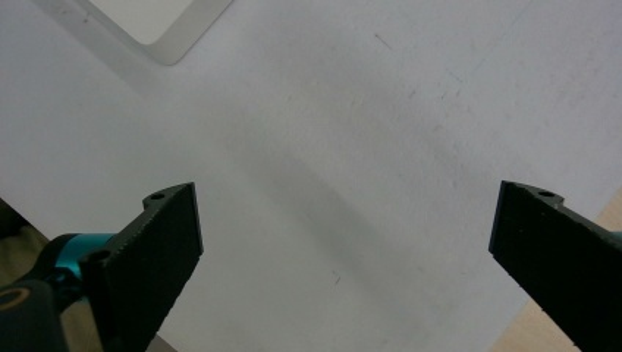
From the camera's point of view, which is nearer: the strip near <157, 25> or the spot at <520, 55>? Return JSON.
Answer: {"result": "strip near <157, 25>"}
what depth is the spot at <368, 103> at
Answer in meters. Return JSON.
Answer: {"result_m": 0.206}
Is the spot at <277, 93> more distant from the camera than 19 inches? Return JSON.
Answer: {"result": false}
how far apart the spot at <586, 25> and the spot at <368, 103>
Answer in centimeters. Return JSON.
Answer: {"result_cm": 15.4}
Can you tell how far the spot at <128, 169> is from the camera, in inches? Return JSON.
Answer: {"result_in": 8.0}
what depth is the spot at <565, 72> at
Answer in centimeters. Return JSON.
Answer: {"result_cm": 20.8}
